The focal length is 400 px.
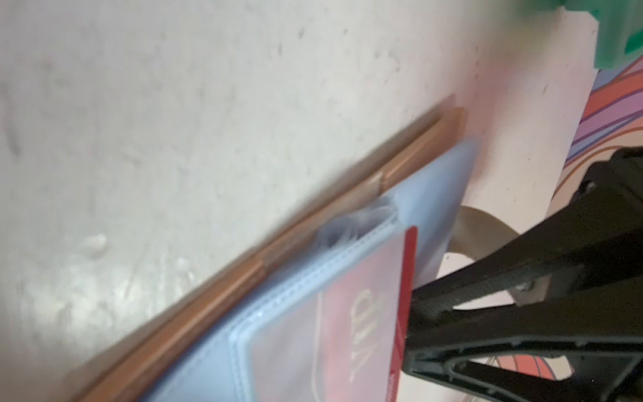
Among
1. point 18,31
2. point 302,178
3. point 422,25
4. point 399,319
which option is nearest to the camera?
point 18,31

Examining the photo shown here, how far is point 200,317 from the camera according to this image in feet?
0.224

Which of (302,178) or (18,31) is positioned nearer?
(18,31)

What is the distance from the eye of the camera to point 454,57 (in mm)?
135

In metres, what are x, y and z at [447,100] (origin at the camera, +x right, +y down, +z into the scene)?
(0.040, -0.030, 0.144)

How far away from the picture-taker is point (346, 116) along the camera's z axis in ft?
0.296

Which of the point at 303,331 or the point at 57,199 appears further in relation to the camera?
the point at 303,331

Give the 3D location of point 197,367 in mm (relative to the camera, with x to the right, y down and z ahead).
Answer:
(-23, 28, 67)

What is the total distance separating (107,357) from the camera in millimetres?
55

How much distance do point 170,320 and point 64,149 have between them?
0.033 metres

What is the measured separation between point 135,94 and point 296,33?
0.102ft

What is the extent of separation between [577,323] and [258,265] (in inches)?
4.07

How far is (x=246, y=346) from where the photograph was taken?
0.077 metres

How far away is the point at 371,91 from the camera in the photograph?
0.096 metres

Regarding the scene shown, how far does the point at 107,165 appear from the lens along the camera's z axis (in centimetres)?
4.8

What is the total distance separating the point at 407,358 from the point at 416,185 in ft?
0.212

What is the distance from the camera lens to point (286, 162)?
7.7 centimetres

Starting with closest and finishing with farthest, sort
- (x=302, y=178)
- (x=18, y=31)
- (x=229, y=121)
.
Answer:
(x=18, y=31) < (x=229, y=121) < (x=302, y=178)

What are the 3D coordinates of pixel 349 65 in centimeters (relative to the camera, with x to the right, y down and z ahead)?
(0.5, -2.5, 8.6)

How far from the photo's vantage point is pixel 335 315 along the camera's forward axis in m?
0.100

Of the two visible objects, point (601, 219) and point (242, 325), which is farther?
point (601, 219)

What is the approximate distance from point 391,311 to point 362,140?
0.056 m

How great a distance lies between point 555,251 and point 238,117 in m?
0.123
